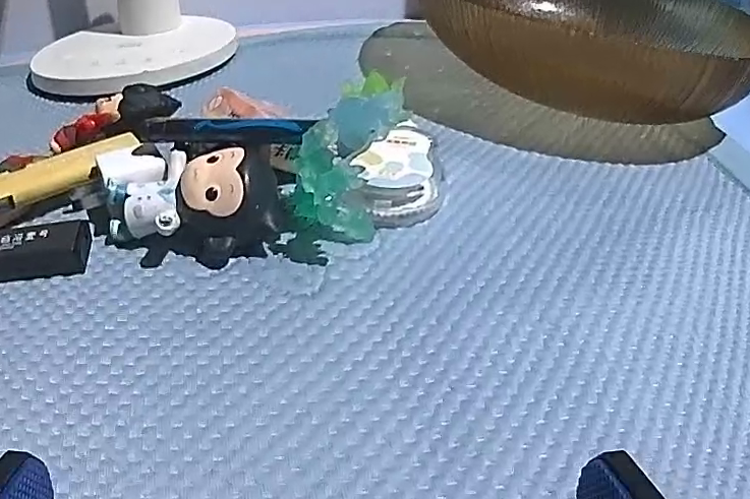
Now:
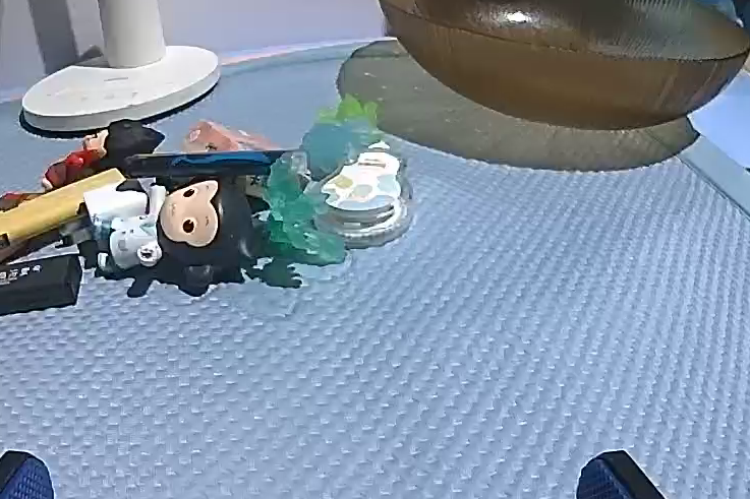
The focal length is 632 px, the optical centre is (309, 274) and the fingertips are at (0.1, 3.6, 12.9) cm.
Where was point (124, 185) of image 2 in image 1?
[140, 149]
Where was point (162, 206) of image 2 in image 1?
[182, 172]
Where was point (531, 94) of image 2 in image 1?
[563, 80]
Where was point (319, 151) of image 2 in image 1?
[345, 126]
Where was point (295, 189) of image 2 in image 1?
[326, 161]
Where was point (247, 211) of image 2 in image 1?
[273, 182]
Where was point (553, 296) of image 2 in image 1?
[590, 287]
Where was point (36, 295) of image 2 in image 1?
[41, 261]
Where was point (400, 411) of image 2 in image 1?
[437, 400]
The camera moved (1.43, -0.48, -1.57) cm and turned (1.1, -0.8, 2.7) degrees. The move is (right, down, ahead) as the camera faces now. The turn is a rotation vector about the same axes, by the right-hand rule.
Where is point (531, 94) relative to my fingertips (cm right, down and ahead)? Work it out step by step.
Match in image 1: (563, 80)
Lens distortion: too large to triangulate
Depth: about 32.3 cm
Right of the camera: about 12.3 cm
Down from the camera: about -10.0 cm
From the fingertips = (right, down, depth) - fingertips = (12.3, -10.0, 32.3) - (0.1, 3.6, 12.9) = (12.2, -13.6, 19.4) cm
Would the fingertips close on that exact spot? no
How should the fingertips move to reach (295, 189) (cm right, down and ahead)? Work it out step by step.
Match in image 1: (326, 161)
Lens distortion: small
With the camera's turn undone = (326, 161) rotated by (-1.1, 0.8, -2.7) degrees = (330, 173)
Shift in x = 330 - 295 = 35 px
Pixels from centre = 330 - 309 = 21 px
Depth = (focal length * move right - pixels from centre * move ahead) / shift = (632 * 1.43 - 21 * (-1.57)) / 35 = (903.76 - (-32.97)) / 35 = 936.73 / 35 = 26.8 cm
Right of the camera = (x - centre x) * depth / focal length = (295 - 309) * 26.8 / 632 = -0.6 cm
Down from the camera = (y - centre y) * depth / focal length = (189 - 274) * 26.8 / 632 = -3.6 cm
From the fingertips = (right, down, depth) - fingertips = (-0.6, -3.6, 26.8) - (0.1, 3.6, 12.9) = (-0.7, -7.2, 13.9) cm
Would the fingertips close on that exact spot? no
